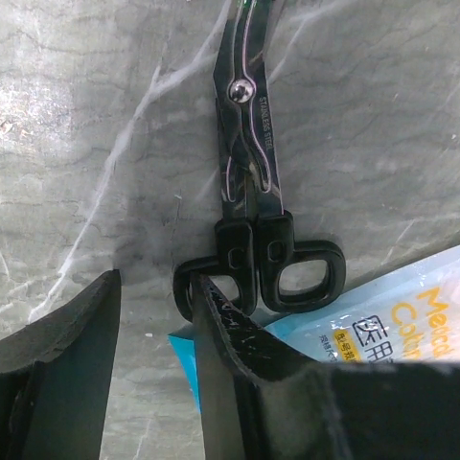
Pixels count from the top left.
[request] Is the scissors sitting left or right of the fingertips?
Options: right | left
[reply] right
